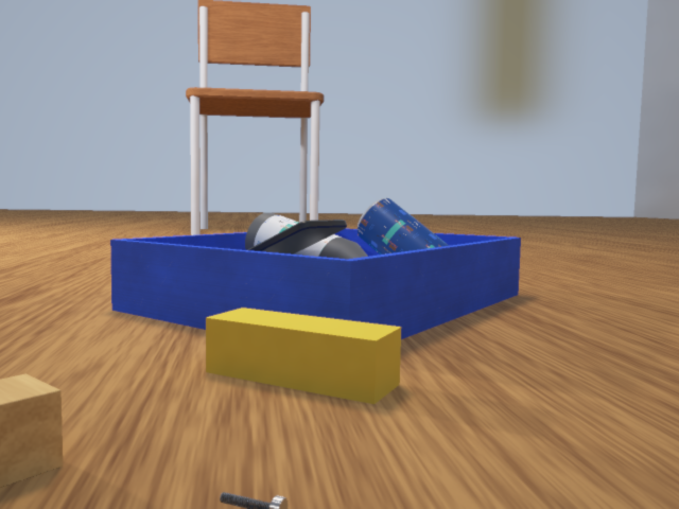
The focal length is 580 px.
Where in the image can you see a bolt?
[254, 504]

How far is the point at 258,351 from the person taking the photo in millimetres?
380

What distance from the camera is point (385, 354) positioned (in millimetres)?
358

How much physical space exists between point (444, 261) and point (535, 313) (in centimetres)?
14.5

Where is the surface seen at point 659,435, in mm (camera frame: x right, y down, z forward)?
(167, 95, 311)

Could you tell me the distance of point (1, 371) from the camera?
391mm

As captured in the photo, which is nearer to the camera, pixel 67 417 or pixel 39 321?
pixel 67 417

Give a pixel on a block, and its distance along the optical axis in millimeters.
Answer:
(306,353), 364 millimeters

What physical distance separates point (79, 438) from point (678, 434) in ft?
1.014

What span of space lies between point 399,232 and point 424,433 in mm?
452

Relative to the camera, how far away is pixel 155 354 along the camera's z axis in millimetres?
442

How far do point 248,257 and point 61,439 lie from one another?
0.255 metres

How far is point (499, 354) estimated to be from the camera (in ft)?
1.531

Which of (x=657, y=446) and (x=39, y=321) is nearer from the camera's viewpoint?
(x=657, y=446)

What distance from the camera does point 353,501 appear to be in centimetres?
23.5

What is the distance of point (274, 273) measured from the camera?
1.567 ft

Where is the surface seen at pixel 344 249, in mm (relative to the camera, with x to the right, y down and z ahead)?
(5, -5, 611)

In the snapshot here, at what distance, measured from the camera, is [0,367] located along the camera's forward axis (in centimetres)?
40.0

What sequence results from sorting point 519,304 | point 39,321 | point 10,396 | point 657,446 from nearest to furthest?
point 10,396, point 657,446, point 39,321, point 519,304
